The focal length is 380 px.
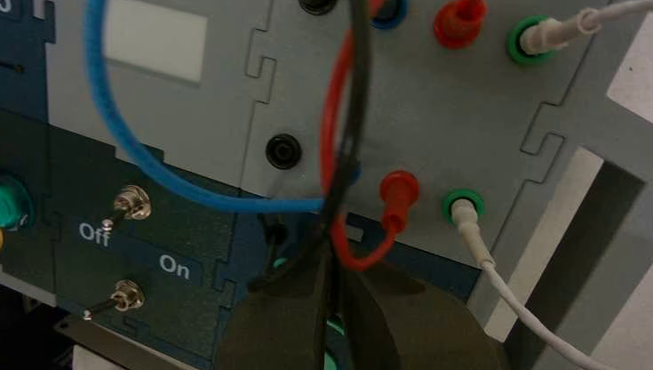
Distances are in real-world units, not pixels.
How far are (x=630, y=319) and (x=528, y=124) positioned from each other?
0.580 ft

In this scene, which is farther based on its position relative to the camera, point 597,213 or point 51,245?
point 51,245

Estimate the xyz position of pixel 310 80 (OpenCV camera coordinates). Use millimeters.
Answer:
(-6, -37, 135)

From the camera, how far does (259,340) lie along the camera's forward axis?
0.232 ft

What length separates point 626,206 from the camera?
0.127 m

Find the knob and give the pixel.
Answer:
(330, 364)

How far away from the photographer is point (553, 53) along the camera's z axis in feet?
0.382

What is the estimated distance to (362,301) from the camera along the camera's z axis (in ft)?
0.306

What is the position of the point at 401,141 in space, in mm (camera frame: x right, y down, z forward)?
(26, -15, 135)

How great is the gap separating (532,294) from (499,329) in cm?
2.4

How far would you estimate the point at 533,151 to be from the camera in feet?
0.415

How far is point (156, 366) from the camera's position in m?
0.465

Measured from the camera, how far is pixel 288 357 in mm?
69

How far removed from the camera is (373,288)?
0.303 ft

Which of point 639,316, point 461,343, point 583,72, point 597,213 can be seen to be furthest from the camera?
point 639,316

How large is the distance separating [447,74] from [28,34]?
174mm

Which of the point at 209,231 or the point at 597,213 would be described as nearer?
the point at 597,213
